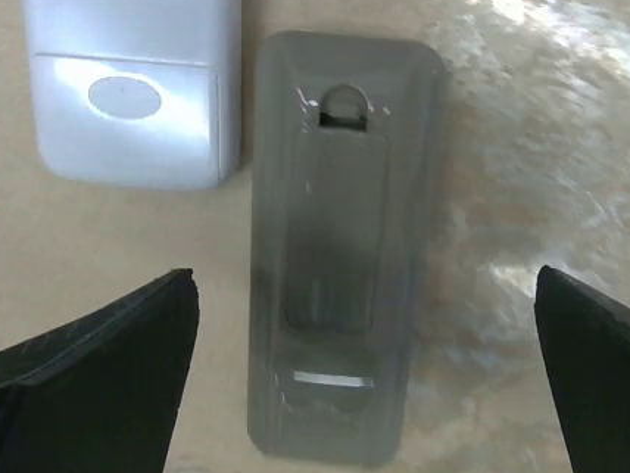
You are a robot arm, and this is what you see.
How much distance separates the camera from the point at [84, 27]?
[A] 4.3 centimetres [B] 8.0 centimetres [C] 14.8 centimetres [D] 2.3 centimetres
C

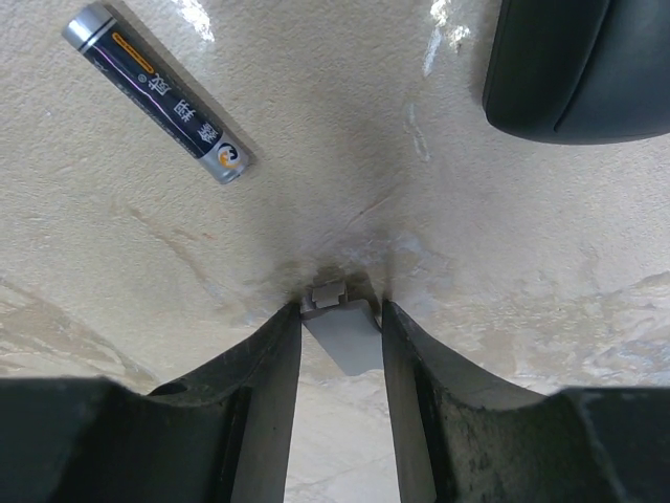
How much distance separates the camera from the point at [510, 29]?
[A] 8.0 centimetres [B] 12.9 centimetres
A

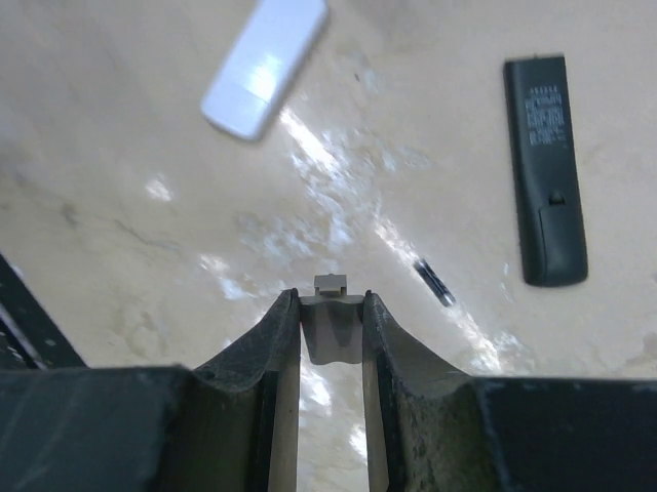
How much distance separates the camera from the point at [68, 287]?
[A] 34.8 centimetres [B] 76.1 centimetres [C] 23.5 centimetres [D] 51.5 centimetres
A

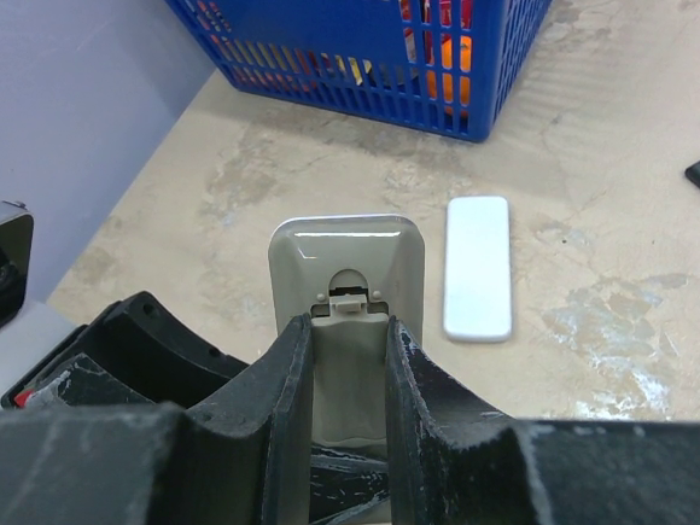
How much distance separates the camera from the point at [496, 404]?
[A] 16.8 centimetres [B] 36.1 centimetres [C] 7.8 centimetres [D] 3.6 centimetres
B

